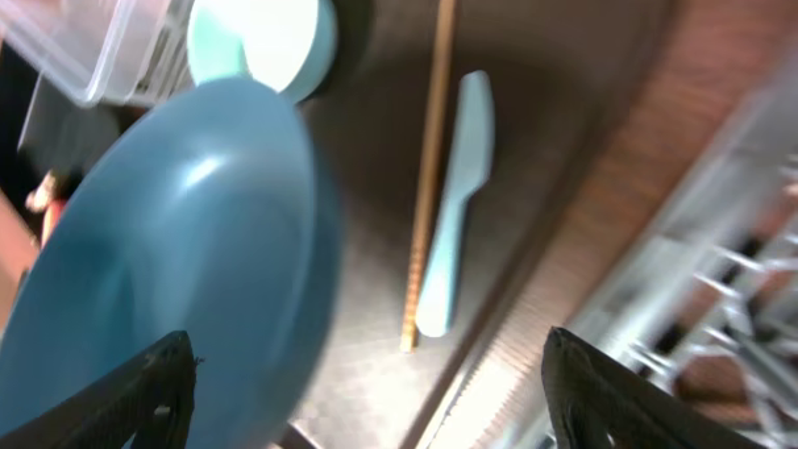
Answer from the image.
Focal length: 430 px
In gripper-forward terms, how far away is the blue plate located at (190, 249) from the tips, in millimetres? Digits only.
112
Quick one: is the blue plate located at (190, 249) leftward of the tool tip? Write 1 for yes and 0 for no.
1
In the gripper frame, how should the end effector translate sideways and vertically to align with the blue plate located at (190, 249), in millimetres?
left 91 and down 35
